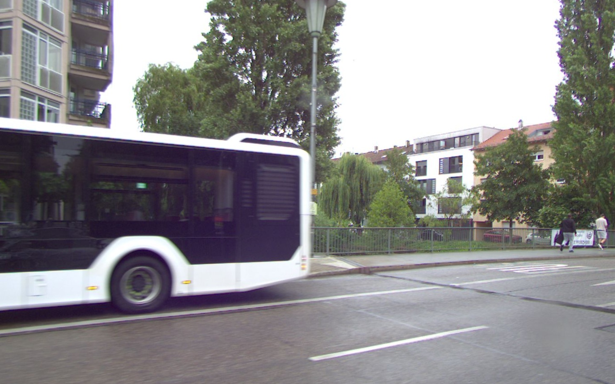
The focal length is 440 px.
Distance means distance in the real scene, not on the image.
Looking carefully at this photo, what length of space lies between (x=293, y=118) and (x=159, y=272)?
12.9 metres

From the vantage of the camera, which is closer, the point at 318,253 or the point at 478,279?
the point at 318,253

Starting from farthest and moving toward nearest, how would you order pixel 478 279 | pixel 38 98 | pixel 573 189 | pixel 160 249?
pixel 573 189, pixel 38 98, pixel 478 279, pixel 160 249

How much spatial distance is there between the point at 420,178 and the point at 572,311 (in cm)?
6446

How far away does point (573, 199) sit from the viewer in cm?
3953

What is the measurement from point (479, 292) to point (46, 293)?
25.5ft

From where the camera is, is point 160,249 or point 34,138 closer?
point 34,138

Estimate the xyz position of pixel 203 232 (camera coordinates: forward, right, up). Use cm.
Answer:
(774, -184, -69)

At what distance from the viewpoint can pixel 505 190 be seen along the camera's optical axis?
4292 centimetres

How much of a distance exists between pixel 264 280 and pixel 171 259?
1.76m

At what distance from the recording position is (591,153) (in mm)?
36269

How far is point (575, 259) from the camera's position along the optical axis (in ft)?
51.2

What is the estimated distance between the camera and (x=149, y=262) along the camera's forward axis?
276 inches

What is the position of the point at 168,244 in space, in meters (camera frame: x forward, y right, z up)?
(7.39, -2.36, -0.86)

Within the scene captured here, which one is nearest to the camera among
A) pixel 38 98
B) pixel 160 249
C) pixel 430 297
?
pixel 160 249

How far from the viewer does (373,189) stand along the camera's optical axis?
190ft

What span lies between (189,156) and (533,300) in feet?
21.8

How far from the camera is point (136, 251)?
7.02 metres

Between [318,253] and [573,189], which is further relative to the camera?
[573,189]

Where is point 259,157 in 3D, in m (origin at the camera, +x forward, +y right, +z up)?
(8.42, -0.92, 0.63)

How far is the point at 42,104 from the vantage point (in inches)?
768

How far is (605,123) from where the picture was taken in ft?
127

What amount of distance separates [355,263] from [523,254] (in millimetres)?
8100
